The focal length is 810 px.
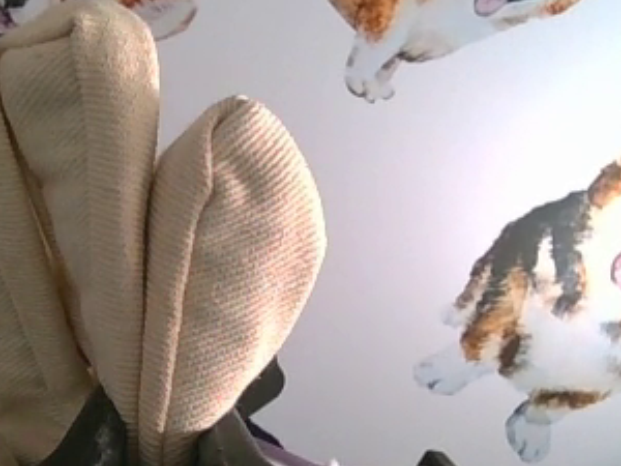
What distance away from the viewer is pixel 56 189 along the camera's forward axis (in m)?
0.122

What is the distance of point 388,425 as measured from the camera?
2.732 feet

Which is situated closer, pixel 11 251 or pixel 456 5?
pixel 11 251

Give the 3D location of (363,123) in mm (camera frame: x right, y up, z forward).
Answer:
(48, 105, 822)

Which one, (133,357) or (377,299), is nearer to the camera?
(133,357)

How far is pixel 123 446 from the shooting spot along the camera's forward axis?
11.0cm

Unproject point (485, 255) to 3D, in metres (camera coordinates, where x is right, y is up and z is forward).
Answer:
(0.167, -0.024, 0.836)

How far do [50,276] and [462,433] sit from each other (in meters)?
0.763

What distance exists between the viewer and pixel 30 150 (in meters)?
0.122

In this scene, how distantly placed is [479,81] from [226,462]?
76.8 centimetres

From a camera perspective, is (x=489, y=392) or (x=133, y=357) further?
(x=489, y=392)

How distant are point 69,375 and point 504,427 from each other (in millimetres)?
768

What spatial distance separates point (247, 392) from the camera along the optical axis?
0.414m

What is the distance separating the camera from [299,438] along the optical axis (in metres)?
0.824

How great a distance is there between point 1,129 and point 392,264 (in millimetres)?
718

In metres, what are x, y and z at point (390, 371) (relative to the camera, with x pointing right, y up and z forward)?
(0.078, -0.140, 0.831)

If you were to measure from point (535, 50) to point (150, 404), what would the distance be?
0.781m

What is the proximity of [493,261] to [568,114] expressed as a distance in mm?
156

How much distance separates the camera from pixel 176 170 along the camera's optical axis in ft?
0.388

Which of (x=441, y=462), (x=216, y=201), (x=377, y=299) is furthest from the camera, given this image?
(x=377, y=299)

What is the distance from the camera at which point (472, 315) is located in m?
0.837

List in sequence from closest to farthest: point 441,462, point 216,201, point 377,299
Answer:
point 216,201
point 441,462
point 377,299

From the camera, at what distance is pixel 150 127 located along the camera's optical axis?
121 millimetres
